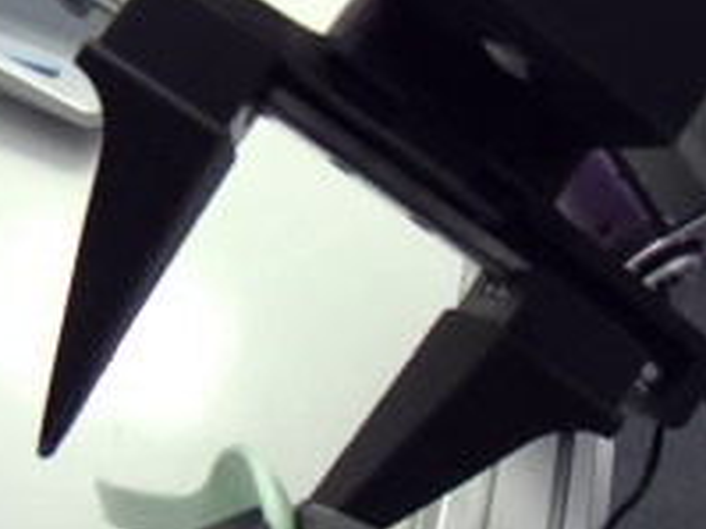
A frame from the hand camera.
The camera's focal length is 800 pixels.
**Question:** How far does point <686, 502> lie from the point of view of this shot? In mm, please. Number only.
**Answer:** 1234

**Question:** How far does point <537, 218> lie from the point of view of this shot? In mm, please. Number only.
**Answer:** 146

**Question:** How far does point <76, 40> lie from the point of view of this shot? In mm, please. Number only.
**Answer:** 477

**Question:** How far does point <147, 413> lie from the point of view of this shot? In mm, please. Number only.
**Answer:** 363

